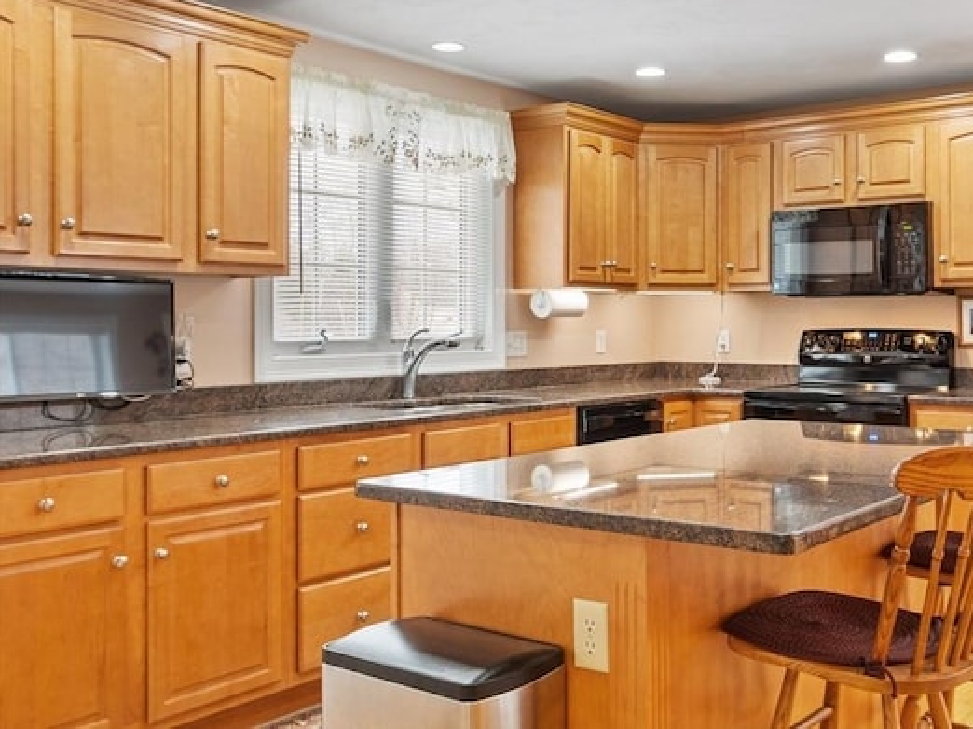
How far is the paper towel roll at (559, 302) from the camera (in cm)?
507.4
